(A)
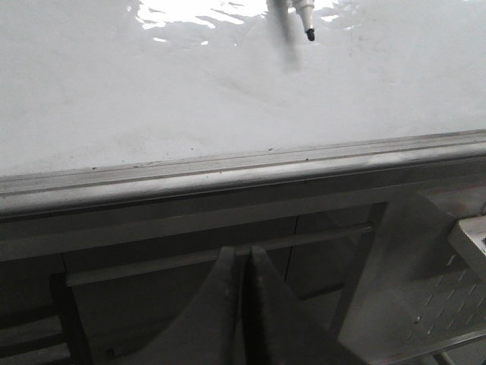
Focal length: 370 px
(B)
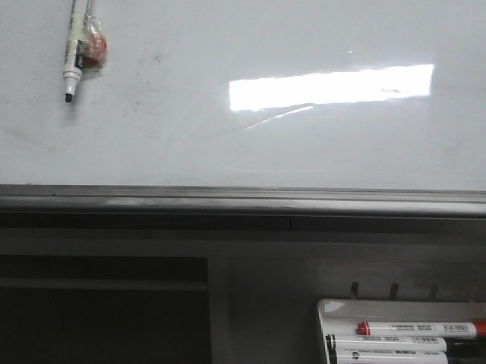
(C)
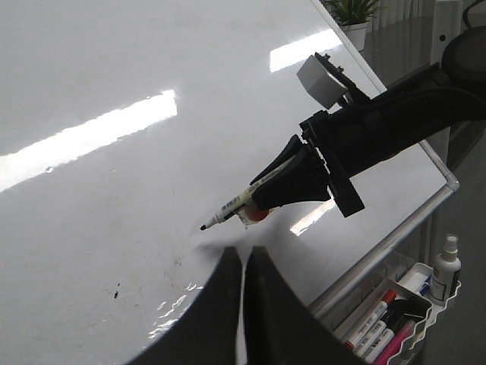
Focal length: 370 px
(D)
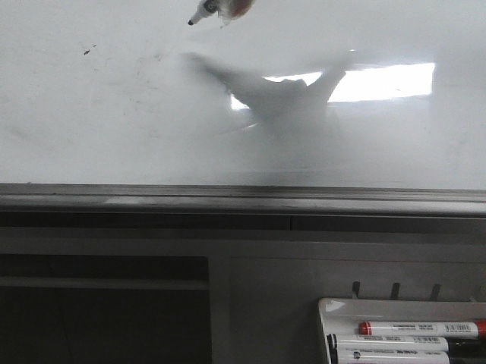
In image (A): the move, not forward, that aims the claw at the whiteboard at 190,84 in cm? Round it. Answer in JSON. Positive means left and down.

{"left_cm": 3, "down_cm": -4}

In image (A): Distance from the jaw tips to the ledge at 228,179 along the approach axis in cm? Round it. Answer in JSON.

{"estimate_cm": 11}

